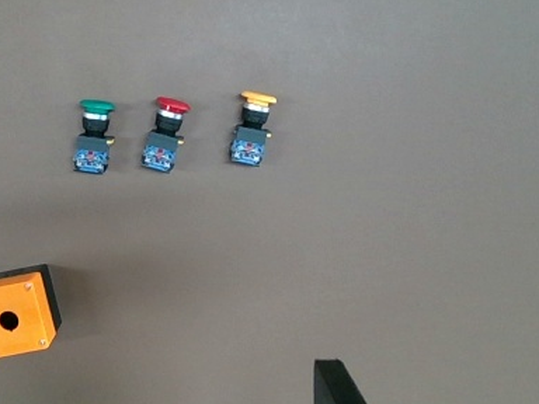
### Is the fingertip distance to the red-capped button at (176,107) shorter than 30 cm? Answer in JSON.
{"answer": false}

